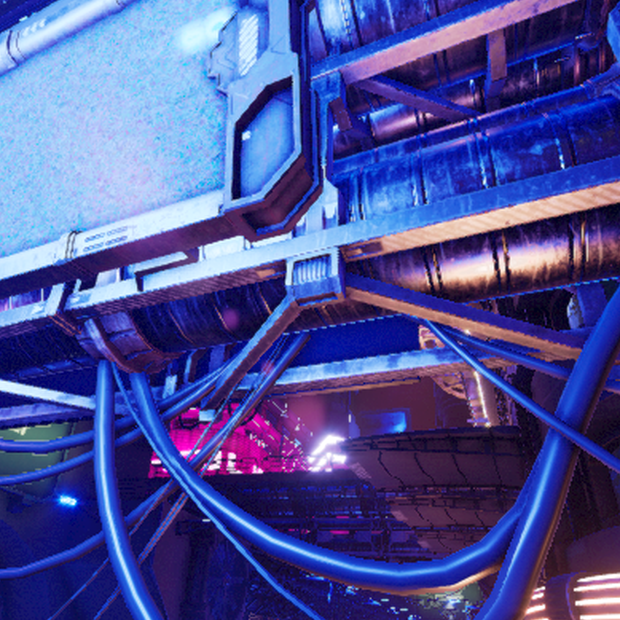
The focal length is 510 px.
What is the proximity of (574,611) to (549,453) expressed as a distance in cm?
465

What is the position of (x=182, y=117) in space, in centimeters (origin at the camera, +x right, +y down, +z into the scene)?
(-100, -146, 393)

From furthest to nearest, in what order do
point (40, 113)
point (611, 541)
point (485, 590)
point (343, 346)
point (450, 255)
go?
point (485, 590)
point (611, 541)
point (343, 346)
point (40, 113)
point (450, 255)

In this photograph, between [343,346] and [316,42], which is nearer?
[316,42]

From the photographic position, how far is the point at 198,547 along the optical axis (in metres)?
21.9

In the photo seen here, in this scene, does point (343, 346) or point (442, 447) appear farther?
point (442, 447)

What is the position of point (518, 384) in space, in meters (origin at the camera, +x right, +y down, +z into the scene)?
(4.12, 1.56, 10.75)

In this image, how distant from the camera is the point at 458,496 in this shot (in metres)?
14.3

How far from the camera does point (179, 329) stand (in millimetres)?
4951

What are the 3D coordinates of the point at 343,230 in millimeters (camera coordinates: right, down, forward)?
(213, -558, 3772)

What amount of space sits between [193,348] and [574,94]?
4305 mm

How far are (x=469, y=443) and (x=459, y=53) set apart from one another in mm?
8761

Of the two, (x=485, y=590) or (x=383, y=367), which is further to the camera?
(x=485, y=590)

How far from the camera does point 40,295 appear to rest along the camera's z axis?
5.29m

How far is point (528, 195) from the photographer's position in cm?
338

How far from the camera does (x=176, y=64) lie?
4224mm

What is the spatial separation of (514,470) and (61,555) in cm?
1100

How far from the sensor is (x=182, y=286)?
4120 mm

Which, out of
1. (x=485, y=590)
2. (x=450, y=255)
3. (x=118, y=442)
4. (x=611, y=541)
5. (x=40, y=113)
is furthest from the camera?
(x=485, y=590)

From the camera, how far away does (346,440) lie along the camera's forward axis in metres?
12.1

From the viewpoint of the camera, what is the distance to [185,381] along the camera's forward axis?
19.9ft

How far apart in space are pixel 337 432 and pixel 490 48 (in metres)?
74.0

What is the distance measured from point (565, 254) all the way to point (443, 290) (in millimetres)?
865
